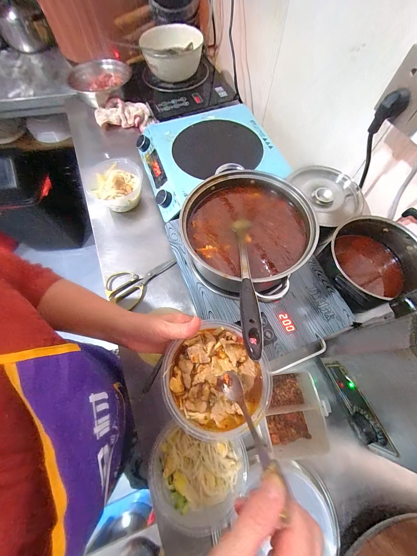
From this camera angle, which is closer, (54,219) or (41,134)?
(41,134)

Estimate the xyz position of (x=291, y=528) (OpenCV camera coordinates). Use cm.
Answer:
(5.7, 17.4, 15.3)

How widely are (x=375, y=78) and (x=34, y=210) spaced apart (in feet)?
5.654

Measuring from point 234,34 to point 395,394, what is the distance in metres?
0.985

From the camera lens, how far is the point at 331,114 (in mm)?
681

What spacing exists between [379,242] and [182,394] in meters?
0.514

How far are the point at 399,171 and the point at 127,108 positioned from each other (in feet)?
2.697

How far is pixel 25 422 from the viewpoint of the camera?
0.634ft

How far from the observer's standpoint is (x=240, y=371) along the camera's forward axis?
0.309m

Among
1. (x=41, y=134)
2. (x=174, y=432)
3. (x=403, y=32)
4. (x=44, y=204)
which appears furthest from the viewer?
(x=44, y=204)

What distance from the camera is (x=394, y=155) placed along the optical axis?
453 millimetres

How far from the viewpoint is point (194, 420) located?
284 mm

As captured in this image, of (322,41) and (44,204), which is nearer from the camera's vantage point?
(322,41)

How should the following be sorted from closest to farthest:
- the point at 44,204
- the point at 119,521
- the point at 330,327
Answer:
the point at 330,327
the point at 119,521
the point at 44,204

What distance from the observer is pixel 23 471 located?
18.0 centimetres

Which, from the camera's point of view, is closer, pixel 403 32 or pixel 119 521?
pixel 403 32

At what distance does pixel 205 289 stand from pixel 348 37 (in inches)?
28.03

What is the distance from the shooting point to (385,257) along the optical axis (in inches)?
19.46

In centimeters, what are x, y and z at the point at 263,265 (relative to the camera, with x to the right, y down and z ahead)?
(9.5, -2.1, 38.2)

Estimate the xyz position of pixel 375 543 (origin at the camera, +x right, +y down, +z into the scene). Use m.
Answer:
(0.228, 0.361, 0.301)

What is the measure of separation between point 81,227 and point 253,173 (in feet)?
4.631

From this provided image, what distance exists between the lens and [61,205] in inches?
55.37

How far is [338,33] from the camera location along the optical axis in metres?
0.541
